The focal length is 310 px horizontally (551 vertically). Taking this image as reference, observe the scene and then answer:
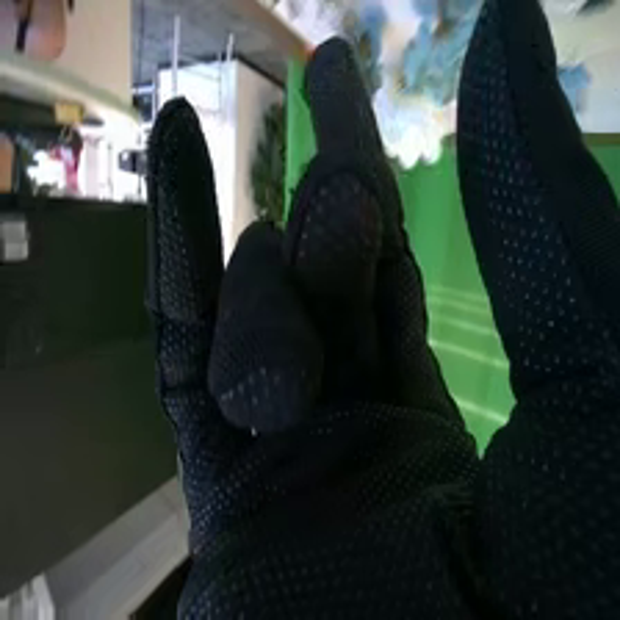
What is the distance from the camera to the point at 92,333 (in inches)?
22.36

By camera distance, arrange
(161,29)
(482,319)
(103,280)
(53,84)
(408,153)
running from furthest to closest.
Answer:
(161,29) > (482,319) > (103,280) > (53,84) > (408,153)

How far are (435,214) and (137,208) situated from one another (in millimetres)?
695

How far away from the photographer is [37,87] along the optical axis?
1.369 feet

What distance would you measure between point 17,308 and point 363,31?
571 mm

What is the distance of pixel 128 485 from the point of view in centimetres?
64.1

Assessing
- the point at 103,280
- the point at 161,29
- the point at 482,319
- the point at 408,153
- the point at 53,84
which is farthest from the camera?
the point at 161,29

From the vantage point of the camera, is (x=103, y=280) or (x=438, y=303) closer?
(x=103, y=280)

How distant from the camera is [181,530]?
3.17m

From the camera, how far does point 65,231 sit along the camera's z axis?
52.8 centimetres

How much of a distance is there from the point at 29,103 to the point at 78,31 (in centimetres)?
167.5

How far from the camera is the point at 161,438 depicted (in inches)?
27.58

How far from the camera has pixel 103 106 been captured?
485mm

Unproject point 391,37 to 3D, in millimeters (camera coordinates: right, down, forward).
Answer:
(48, -92, 190)

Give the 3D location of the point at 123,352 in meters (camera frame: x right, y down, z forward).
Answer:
(-0.377, 0.051, 0.617)

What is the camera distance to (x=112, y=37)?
1854mm

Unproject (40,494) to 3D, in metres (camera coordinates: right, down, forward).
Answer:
(-0.451, 0.174, 0.513)

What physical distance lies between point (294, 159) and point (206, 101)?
2416 mm

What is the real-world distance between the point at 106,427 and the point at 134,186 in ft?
16.05

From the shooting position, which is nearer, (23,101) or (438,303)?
(23,101)

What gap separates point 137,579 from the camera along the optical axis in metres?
2.79

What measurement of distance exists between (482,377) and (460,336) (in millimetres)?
77

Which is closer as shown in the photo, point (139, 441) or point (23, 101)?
point (23, 101)
